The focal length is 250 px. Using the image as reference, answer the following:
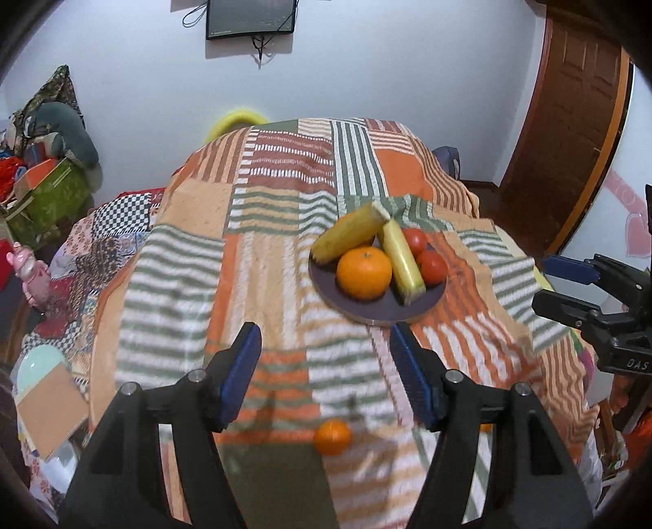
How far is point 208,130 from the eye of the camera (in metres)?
1.047

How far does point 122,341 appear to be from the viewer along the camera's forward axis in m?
0.204

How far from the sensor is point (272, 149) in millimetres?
467

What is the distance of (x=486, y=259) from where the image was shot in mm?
365

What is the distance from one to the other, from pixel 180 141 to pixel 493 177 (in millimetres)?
2502

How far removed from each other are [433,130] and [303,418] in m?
1.751

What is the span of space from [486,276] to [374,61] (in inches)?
50.19

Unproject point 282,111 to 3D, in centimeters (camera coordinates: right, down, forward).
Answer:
(-22.9, -77.7, 110.6)

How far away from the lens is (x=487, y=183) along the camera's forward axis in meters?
1.904

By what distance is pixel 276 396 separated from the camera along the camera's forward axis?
0.691 feet

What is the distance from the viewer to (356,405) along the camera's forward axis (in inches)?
8.36

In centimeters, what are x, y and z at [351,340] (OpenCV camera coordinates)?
(2.7, 8.4, 26.1)

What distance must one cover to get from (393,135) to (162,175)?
1218 millimetres

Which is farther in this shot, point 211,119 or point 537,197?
point 537,197

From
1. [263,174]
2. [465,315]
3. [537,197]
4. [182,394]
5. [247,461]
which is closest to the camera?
[182,394]

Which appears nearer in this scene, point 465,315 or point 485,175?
point 465,315

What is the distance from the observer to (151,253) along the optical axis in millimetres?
275

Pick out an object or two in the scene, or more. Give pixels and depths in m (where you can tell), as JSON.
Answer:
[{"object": "dark round plate", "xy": [383, 311], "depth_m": 0.296}, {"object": "yellow cob", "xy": [401, 260], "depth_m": 0.306}, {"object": "corn cob", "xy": [349, 238], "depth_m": 0.297}, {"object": "loose orange", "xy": [332, 436], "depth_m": 0.167}, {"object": "wooden door", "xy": [571, 121]}]
